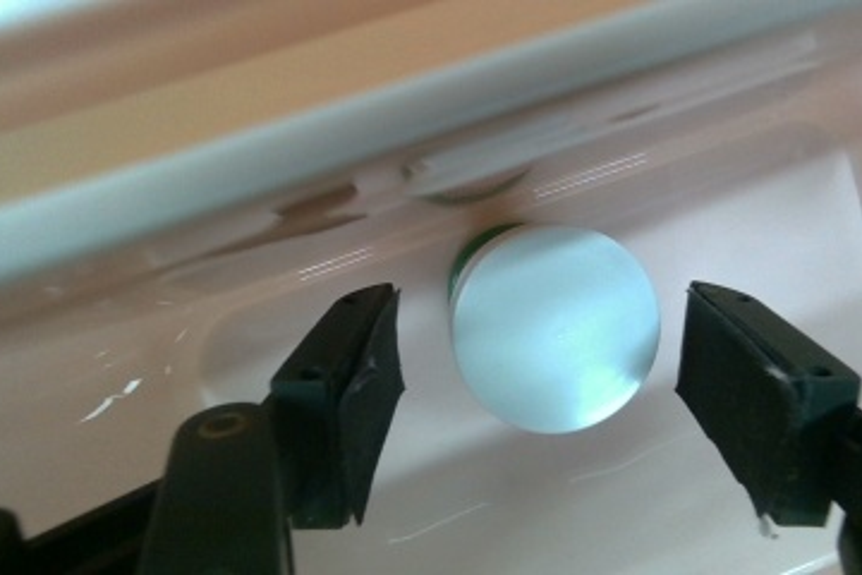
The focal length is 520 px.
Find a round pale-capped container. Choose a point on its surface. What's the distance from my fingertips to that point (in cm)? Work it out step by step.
Where the fingertips would meet: at (535, 322), depth ≈ 11.4 cm
Round pale-capped container: at (551, 327), depth ≈ 9.8 cm
Ahead = object depth − fingertip depth = 9.8 − 11.4 = -1.6 cm
Right of the fingertips ≈ 0.2 cm
Down from the fingertips ≈ 0.0 cm
Total distance = √(ahead² + right² + down²) = √((-1.6)² + 0.2² + 0.0²) = 1.6 cm
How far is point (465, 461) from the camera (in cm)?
15.6
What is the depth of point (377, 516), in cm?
15.5
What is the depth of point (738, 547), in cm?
17.1
